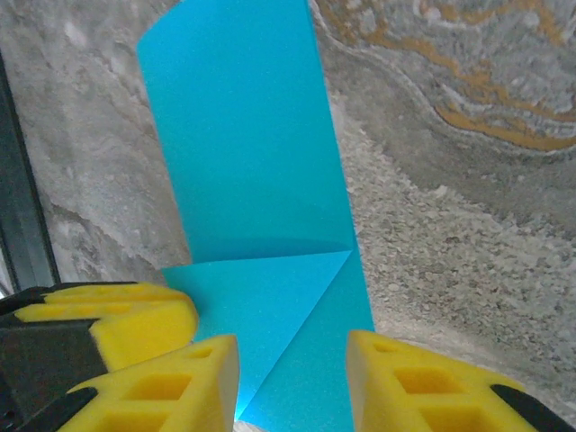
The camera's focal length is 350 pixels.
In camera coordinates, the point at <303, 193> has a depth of 0.122 metres.
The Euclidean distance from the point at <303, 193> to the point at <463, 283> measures 0.057 metres.
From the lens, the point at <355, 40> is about 0.096 metres away.
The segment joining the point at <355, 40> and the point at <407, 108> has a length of 0.024 metres.
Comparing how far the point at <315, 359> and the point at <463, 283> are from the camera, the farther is the point at <315, 359>.
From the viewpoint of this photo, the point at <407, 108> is 0.091 metres away.
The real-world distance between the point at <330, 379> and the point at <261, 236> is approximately 0.061 metres.
